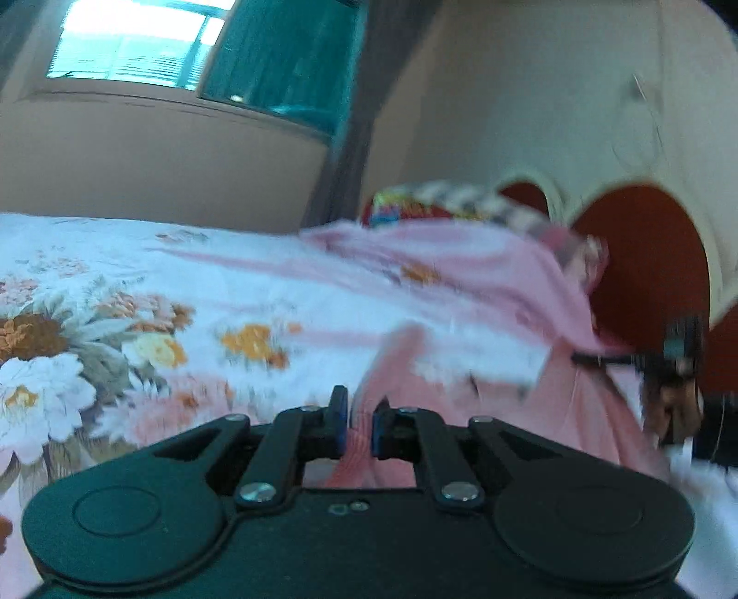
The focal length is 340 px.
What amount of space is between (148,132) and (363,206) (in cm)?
115.3

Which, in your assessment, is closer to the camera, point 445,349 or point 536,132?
point 445,349

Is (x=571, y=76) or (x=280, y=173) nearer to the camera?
(x=571, y=76)

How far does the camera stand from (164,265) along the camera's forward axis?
1.630 feet

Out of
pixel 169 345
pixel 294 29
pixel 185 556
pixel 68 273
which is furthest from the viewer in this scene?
pixel 294 29

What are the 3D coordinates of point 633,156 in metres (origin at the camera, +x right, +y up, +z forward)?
(0.974, 0.556, 0.849)

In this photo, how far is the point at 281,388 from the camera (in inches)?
11.77

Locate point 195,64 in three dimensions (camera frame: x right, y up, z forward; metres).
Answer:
(-0.781, 1.162, 1.166)

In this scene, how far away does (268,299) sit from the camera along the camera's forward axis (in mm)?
480

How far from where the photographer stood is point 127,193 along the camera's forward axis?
1.154 m

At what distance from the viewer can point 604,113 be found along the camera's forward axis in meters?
0.924

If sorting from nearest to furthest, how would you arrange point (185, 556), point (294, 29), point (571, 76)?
point (185, 556) < point (571, 76) < point (294, 29)

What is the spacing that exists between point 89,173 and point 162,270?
1.117 m

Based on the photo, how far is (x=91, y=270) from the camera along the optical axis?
39.2 centimetres

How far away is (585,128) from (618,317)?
0.753 m

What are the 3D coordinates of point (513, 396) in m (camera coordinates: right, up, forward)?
(0.181, -0.101, 0.377)

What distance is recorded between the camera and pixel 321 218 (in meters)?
1.640

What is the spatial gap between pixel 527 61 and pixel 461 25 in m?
0.635

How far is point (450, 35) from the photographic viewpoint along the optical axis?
1.551 m

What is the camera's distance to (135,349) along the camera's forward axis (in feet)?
0.898

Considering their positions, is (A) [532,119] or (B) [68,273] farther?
(A) [532,119]

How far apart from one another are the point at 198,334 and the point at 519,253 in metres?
0.657

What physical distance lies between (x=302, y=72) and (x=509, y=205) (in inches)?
52.44
